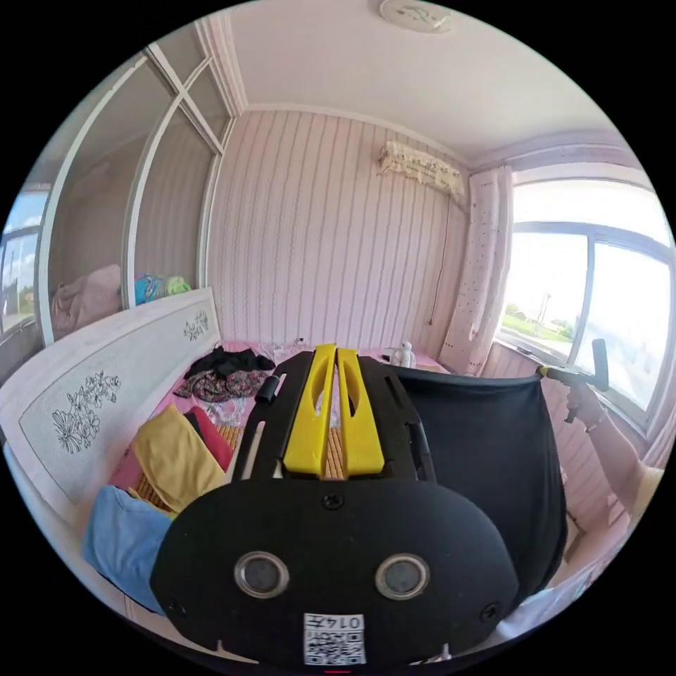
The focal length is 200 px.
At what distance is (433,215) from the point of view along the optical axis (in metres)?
1.72

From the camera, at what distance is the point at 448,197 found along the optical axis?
1.66 meters

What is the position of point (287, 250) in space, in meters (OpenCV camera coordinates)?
(-0.469, -0.842, 1.616)

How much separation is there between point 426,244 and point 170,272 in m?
2.60

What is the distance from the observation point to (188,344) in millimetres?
1203

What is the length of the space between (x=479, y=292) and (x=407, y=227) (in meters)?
1.02

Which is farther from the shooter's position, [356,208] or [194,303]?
[356,208]

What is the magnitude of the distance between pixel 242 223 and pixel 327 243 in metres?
0.79

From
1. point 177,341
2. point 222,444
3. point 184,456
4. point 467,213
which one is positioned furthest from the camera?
point 467,213

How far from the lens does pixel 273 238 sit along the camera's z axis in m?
1.55

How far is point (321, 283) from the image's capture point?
179.0cm

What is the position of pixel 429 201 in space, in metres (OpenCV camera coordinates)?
(0.953, -1.521, 1.656)

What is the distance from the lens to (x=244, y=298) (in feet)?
5.54

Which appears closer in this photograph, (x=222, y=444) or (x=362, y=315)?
(x=222, y=444)

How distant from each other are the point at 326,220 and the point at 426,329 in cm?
160.0

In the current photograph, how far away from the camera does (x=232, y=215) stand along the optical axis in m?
1.39

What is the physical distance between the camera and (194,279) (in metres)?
1.50

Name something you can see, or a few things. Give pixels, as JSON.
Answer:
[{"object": "bright window", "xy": [591, 310]}, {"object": "black short-sleeved shirt", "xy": [485, 458]}, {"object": "yellow garment", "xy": [172, 458]}, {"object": "white headboard", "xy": [105, 394]}]
